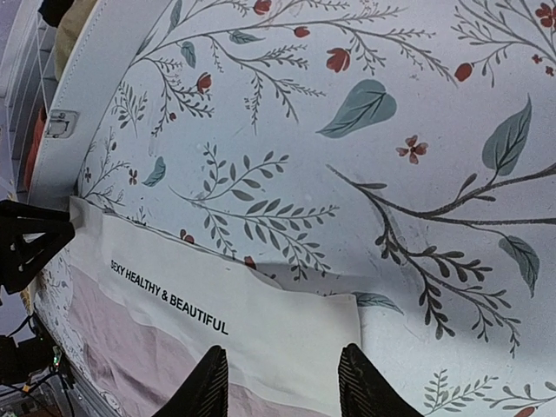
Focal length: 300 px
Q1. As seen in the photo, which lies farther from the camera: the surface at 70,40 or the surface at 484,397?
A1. The surface at 70,40.

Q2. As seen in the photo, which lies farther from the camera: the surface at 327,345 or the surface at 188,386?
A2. The surface at 327,345.

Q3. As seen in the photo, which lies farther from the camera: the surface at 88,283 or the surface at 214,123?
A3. The surface at 88,283.

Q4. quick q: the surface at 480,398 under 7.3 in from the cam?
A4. Yes.

